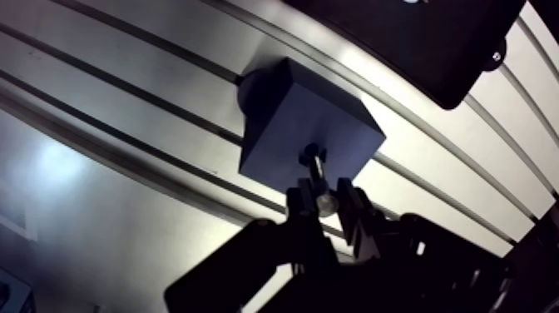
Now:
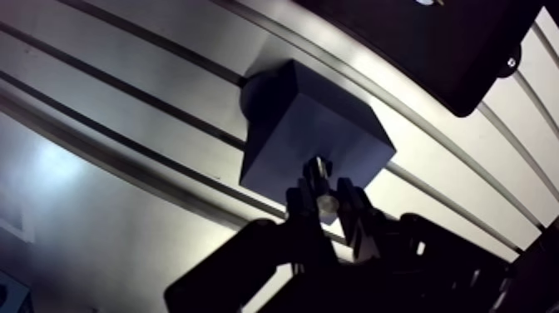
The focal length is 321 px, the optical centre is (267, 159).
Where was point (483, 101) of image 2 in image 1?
[470, 95]
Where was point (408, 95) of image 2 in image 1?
[396, 89]
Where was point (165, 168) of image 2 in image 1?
[165, 164]
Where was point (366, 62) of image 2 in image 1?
[354, 59]
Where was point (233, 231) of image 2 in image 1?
[231, 224]
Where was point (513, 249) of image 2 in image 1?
[507, 241]
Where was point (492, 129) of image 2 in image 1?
[480, 121]
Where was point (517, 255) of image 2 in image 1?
[511, 247]
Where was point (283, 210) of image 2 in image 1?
[281, 204]
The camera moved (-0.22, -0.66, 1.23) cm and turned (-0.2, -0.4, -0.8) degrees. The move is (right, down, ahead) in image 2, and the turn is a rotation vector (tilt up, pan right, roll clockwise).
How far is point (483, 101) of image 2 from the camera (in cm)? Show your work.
Match in image 1: (470, 95)
Lens distortion: too large to triangulate
Estimated depth ≈ 24.3 cm
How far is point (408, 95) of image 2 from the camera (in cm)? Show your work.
Match in image 1: (396, 89)
Lens distortion: too large to triangulate
Estimated depth ≈ 24.3 cm
